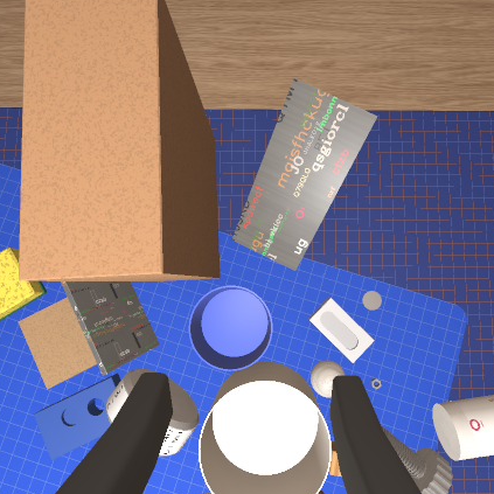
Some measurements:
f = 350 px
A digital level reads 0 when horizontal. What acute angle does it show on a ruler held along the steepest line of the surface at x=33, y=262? About 0 degrees.
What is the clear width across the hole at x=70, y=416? About 2 centimetres.
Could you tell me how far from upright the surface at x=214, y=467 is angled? About 0 degrees.
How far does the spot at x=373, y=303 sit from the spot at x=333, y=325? About 5 centimetres.
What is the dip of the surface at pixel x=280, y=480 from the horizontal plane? About 90 degrees.
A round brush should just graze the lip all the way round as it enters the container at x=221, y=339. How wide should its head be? About 8 centimetres.
